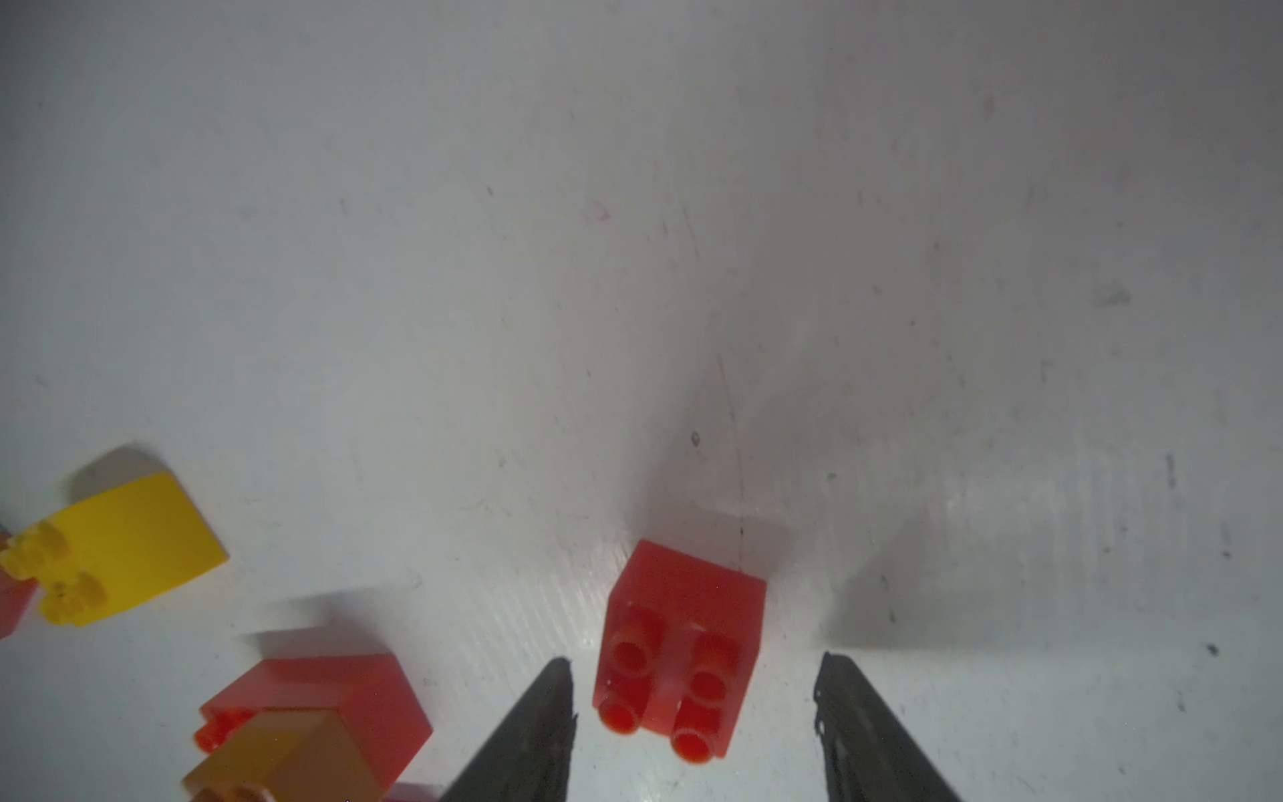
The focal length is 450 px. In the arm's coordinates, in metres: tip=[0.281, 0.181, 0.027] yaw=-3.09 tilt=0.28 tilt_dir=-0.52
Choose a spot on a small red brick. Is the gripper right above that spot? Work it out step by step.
Small red brick: at (684, 645)
Spot straight below the gripper: (686, 674)
Gap right in the image ≈ 0.001 m
Gap up in the image ≈ 0.010 m
Image right, in the arm's axes = (cos(yaw), sin(yaw)) = (cos(-3.09), sin(-3.09)) = (-0.999, -0.052)
Image up, in the arm's axes = (-sin(yaw), cos(yaw)) = (0.052, -0.999)
Move = gap right * image right + gap up * image up = 0.001 * (-0.999, -0.052) + 0.010 * (0.052, -0.999) = (0.000, -0.010) m
New position = tip + move = (0.281, 0.181) + (0.000, -0.010) = (0.281, 0.171) m
Length of the move = sqrt(0.000^2 + (-0.010)^2) = 0.010 m
Lined up (within 0.02 m)? 0.010 < 0.02, so yes
